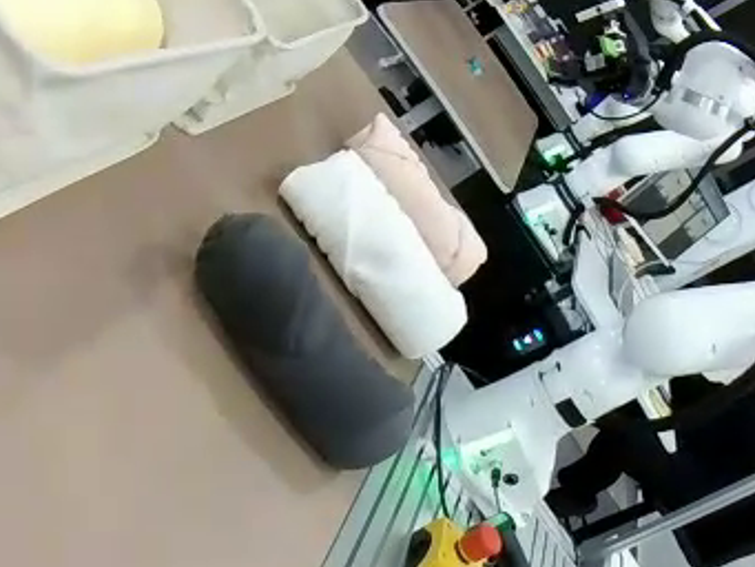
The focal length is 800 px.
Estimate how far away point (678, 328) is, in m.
0.93
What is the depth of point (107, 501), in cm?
42.2
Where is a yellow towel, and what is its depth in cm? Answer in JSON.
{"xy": [69, 18], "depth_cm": 46.0}
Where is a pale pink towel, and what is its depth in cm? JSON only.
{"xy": [459, 246], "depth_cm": 91.5}
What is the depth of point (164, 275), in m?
0.55
